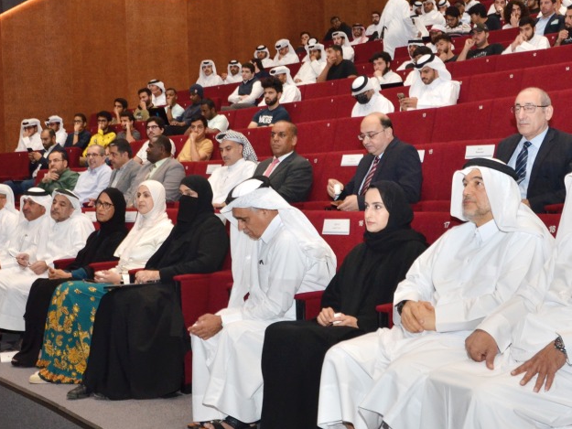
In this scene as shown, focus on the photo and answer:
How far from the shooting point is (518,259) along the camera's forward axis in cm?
248

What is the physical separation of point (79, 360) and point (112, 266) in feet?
2.47

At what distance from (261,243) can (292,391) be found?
789 millimetres

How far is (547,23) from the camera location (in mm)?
7435

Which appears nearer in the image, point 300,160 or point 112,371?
point 112,371

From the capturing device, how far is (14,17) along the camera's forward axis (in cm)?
1047

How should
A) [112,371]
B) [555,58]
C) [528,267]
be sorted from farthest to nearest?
[555,58]
[112,371]
[528,267]

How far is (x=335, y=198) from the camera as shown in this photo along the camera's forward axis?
4297 millimetres

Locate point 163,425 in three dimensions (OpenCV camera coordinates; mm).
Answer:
(-471, 812, 3164)

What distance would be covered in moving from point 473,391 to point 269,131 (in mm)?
4103

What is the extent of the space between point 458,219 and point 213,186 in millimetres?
2589

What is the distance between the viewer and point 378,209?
9.43ft

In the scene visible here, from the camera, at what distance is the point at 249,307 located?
3.27 meters

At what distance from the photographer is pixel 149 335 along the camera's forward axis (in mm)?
3595

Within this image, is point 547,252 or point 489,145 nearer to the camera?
point 547,252

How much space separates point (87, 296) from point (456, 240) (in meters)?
1.96

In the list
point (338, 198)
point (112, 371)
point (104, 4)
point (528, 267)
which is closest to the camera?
point (528, 267)

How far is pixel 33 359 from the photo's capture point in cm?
425

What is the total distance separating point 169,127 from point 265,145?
2.38 metres

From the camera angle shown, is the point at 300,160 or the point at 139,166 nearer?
the point at 300,160

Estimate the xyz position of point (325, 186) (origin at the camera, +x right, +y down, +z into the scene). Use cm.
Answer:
(22, -16, 482)

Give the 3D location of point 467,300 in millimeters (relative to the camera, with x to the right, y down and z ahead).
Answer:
(548, 262, 2547)

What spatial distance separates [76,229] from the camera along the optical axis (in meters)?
5.03
